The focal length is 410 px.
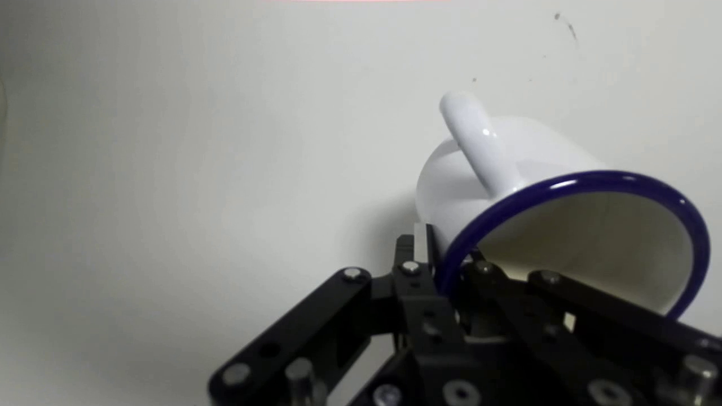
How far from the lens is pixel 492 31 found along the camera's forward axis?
238mm

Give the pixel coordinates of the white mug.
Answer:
(564, 225)

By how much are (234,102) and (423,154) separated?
0.125 metres

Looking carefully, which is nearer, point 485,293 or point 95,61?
point 485,293

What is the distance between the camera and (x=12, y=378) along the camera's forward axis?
372mm

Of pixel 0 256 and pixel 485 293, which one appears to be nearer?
pixel 485 293

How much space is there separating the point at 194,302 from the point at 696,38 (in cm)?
38.4

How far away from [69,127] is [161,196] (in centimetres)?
6.8

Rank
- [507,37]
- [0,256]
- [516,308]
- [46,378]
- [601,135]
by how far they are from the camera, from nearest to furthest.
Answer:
[516,308] → [507,37] → [601,135] → [0,256] → [46,378]

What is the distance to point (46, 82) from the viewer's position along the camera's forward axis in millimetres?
251

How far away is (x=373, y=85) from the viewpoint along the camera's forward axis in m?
0.253

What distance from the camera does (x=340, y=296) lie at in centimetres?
11.7

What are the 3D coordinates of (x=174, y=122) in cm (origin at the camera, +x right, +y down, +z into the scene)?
(-11.9, -5.3, 26.3)

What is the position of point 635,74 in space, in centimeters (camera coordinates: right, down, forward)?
(16.4, -7.9, 24.8)

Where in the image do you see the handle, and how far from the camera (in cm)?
(479, 141), 14.4 cm

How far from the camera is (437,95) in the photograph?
0.255 m

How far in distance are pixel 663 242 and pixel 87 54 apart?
0.309 m

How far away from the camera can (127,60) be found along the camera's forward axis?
9.64 inches

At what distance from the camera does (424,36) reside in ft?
0.786
